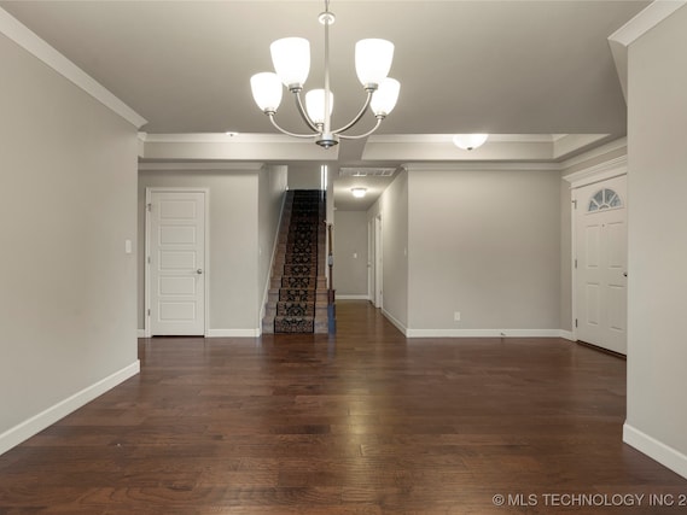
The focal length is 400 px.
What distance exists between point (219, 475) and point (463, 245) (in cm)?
458

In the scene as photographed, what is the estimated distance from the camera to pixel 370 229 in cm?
1045

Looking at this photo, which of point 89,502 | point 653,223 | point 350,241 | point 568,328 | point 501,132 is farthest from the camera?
point 350,241

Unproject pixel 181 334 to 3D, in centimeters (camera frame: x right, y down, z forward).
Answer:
(-227, 108, 554)

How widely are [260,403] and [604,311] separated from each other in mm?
4317

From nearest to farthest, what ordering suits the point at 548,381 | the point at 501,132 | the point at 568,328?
the point at 548,381 < the point at 501,132 < the point at 568,328

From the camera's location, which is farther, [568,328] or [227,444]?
[568,328]

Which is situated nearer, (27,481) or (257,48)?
(27,481)

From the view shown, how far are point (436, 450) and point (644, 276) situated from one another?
1.53 m

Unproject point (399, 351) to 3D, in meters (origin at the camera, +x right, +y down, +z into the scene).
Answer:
(0.66, 1.13, 4.84)

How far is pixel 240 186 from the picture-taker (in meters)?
5.60

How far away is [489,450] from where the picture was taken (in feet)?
7.75

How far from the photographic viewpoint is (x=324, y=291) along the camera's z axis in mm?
6629

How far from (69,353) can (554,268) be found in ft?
19.0

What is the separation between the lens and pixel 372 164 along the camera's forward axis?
5.63 metres

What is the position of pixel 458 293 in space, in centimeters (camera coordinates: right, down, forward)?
(162, 51, 576)

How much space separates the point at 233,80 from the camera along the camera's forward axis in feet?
10.0

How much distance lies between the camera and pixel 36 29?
2348 mm

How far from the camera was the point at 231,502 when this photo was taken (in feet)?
5.95

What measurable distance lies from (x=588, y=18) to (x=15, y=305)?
3705 millimetres

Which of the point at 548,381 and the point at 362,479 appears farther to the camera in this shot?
the point at 548,381

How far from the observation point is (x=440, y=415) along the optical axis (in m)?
2.87

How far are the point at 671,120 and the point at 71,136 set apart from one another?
12.3ft
